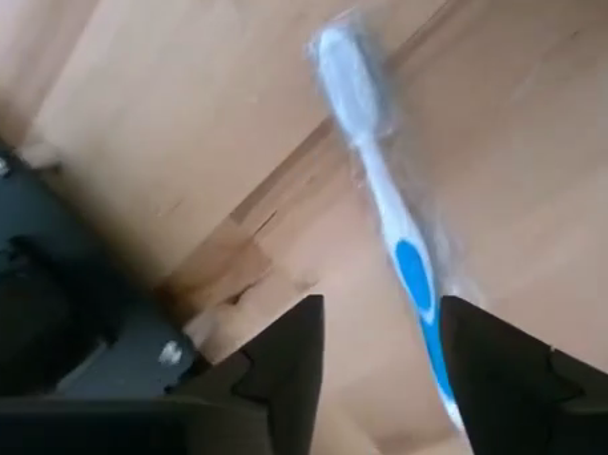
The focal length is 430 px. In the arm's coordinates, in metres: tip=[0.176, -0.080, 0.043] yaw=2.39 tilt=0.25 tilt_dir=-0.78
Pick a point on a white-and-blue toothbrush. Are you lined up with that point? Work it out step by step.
White-and-blue toothbrush: pixel (375, 174)
Going straight down, the gripper lands at: (411, 242)
Error right in the image ~ -0.014 m
Error up in the image ~ 0.025 m
Image right, in the arm's axes = (cos(yaw), sin(yaw)) = (cos(2.39), sin(2.39)) = (-0.731, 0.683)
Image up, in the arm's axes = (-sin(yaw), cos(yaw)) = (-0.683, -0.731)
Move = error right * image right + error up * image up = -0.014 * (-0.731, 0.683) + 0.025 * (-0.683, -0.731) = (-0.007, -0.028) m
New position = tip + move = (0.176, -0.080) + (-0.007, -0.028) = (0.169, -0.108) m
Distance to move = sqrt((-0.007)**2 + (-0.028)**2) = 0.029 m
Lined up (within 0.02 m)? 0.029 >= 0.02, so no
